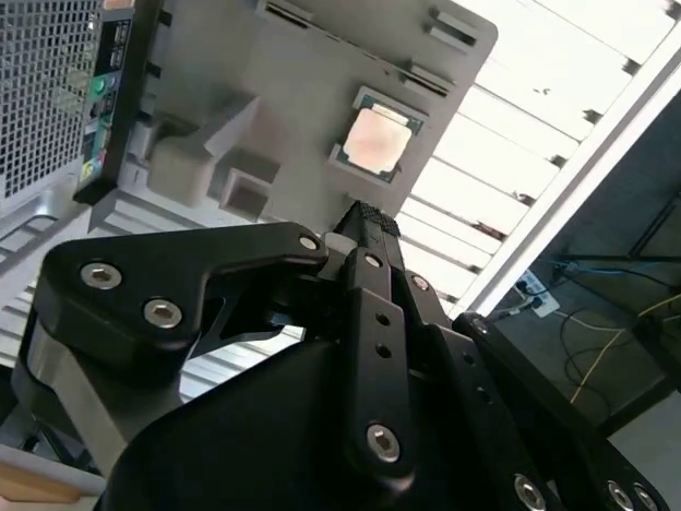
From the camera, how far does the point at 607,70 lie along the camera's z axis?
12.32 inches

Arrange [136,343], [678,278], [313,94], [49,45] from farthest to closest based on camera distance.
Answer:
[678,278]
[313,94]
[49,45]
[136,343]

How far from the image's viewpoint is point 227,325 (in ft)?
0.358

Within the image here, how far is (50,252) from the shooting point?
73mm

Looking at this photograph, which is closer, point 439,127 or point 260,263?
point 260,263

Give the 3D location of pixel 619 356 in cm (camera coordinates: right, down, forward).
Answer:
(97.5, 35.3, 150.0)

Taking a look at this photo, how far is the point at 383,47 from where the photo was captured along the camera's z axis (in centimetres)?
30.6

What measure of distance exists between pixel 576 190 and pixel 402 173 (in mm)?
148

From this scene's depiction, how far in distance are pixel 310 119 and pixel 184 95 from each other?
100 mm

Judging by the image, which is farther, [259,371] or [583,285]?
[583,285]

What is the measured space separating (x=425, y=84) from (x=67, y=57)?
0.224 meters

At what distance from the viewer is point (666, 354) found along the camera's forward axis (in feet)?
4.166

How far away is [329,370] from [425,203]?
12.16 inches

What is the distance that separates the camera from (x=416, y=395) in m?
0.088

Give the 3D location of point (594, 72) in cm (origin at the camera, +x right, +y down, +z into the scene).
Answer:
(18.8, -13.5, 31.4)

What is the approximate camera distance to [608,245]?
126.3 cm

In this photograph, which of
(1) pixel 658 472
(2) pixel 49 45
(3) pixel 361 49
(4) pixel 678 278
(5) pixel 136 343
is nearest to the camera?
(5) pixel 136 343

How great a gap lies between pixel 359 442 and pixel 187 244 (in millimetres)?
55

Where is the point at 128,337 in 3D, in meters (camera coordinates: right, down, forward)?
(-0.033, 0.013, 0.067)

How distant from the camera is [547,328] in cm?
145.5

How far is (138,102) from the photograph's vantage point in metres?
0.334

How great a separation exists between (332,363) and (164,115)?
0.321m

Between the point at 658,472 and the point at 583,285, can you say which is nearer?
the point at 583,285
